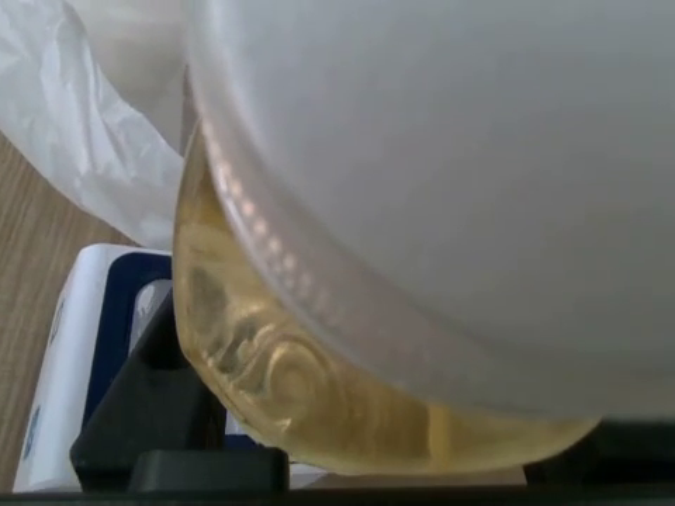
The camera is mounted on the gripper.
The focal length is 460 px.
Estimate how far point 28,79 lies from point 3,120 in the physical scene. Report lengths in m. Roughly 0.028 meters
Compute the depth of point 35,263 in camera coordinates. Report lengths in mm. Roughly 213 millimeters
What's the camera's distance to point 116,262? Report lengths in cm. Roughly 18.8 centimeters
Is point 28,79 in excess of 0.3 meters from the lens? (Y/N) N
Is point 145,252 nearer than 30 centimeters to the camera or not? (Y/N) Y
